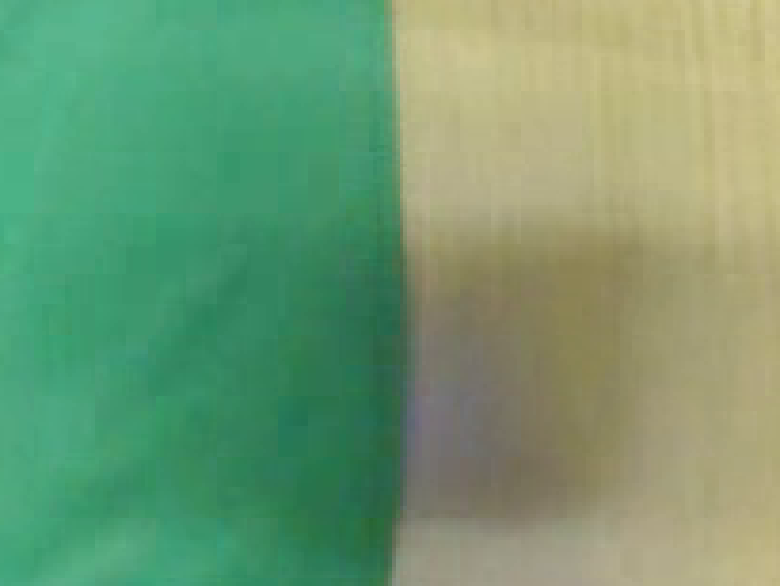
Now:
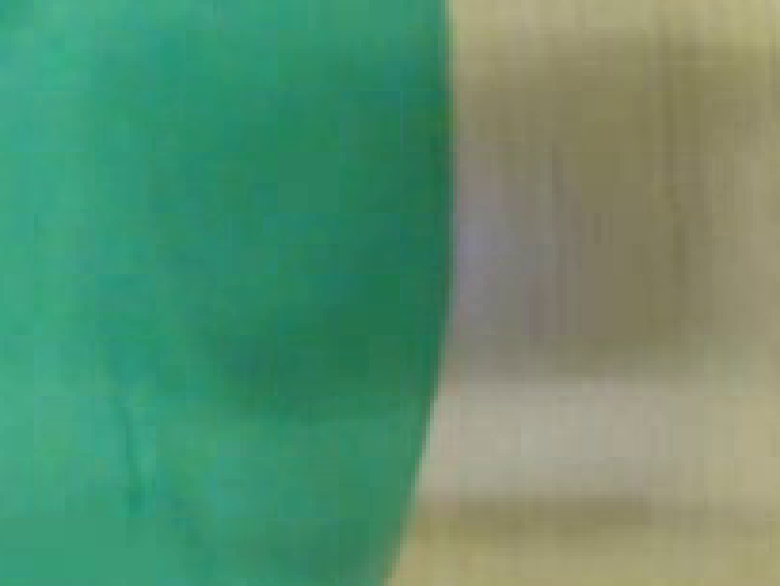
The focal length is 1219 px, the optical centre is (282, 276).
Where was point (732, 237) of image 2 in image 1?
[665, 356]
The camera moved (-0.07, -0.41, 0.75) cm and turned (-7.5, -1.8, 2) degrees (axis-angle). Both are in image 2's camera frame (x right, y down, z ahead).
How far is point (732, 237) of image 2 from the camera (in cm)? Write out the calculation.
In image 1: (665, 356)
Lens distortion: too large to triangulate
Depth ≈ 12.7 cm
